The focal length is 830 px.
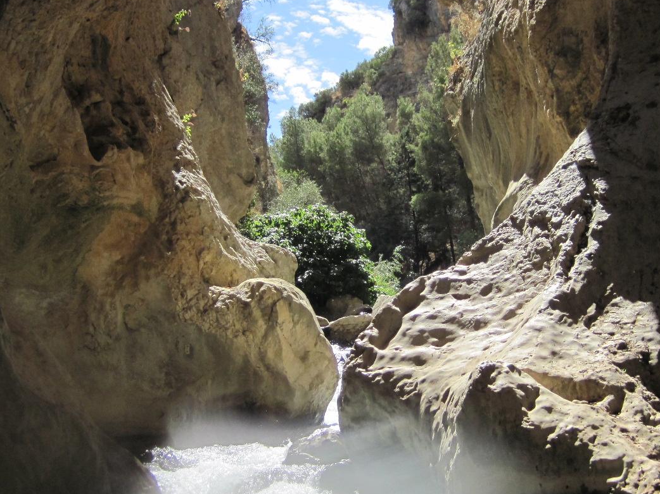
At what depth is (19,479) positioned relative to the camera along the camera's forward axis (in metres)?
4.17

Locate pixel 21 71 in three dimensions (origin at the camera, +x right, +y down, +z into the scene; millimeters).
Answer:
(-2251, -1283, 6227)

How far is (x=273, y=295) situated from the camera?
397 inches

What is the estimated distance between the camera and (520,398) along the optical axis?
4409 mm

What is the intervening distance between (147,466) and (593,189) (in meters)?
4.92

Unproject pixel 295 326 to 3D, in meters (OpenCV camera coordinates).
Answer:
(-0.42, 0.99, 10.31)

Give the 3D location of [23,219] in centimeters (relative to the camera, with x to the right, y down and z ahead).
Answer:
(-277, -25, 770)

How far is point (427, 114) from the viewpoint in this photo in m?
36.1

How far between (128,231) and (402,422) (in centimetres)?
449

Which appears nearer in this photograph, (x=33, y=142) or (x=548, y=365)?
(x=548, y=365)

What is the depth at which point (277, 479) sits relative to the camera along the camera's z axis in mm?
6729

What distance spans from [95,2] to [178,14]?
477cm

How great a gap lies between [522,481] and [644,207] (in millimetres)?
2085

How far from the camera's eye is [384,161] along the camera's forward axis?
1650 inches

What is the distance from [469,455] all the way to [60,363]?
4.80 metres

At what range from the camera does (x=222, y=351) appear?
31.7ft

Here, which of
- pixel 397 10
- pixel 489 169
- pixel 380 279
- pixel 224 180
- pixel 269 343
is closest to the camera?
pixel 269 343

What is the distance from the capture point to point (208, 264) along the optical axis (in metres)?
9.70

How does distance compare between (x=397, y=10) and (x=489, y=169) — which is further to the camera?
(x=397, y=10)

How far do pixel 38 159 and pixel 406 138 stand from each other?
3352 centimetres

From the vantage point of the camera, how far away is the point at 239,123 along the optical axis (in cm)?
1582

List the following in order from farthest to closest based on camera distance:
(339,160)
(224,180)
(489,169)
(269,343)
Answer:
1. (339,160)
2. (224,180)
3. (489,169)
4. (269,343)

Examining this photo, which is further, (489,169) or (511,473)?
(489,169)
